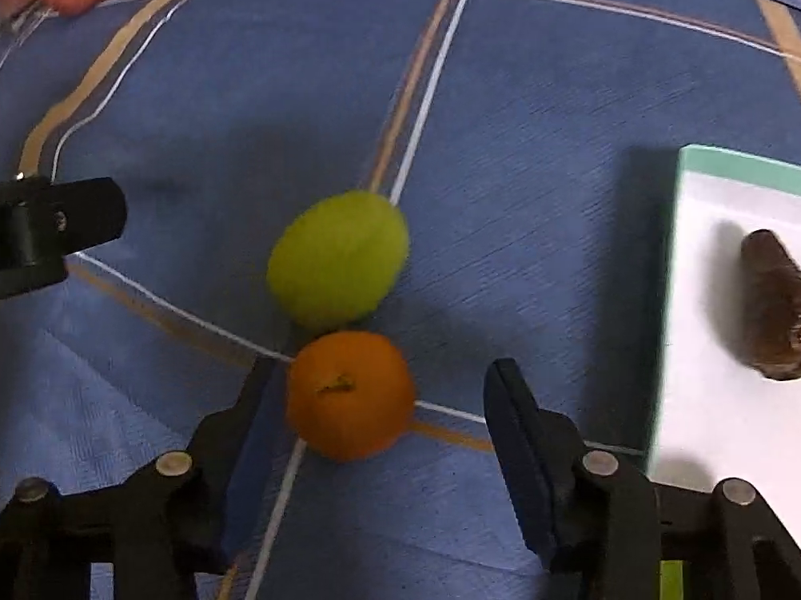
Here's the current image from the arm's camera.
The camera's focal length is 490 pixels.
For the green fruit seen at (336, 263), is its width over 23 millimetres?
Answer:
Yes.
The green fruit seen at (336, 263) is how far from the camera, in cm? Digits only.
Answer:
14.5
